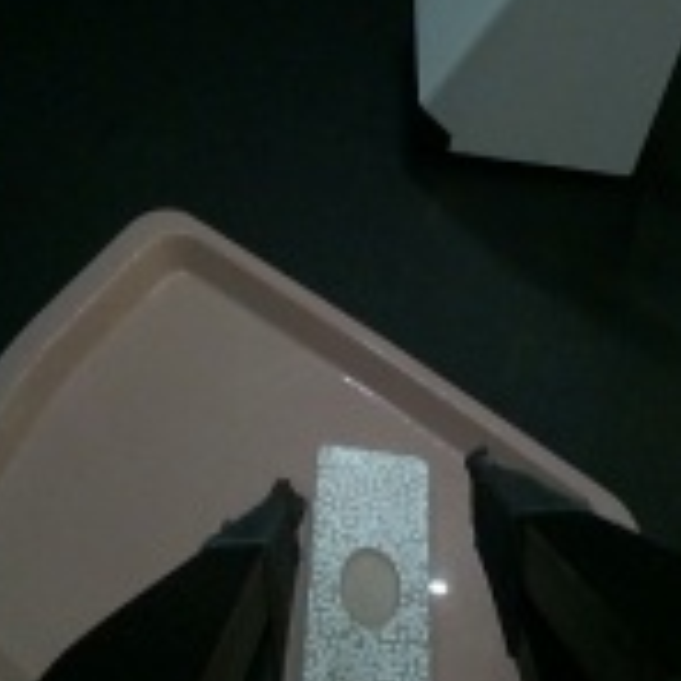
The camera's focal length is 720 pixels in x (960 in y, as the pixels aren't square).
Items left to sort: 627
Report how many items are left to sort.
There are 627 items left to sort.

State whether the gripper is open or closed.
The gripper is open.

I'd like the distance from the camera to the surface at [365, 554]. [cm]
21.4

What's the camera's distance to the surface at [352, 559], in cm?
21.3

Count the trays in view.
There is one tray.

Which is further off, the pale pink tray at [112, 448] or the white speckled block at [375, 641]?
pale pink tray

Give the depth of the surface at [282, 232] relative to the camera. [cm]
30.6

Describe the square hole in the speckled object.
The opening is oval, not square.

